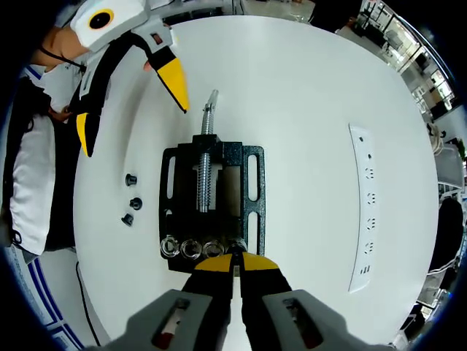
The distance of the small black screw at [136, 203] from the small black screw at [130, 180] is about 1.4 in.
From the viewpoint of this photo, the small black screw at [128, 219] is 7.0 in away.
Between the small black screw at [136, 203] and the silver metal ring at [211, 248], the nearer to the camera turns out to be the silver metal ring.
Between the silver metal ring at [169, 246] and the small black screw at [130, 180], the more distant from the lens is the small black screw.
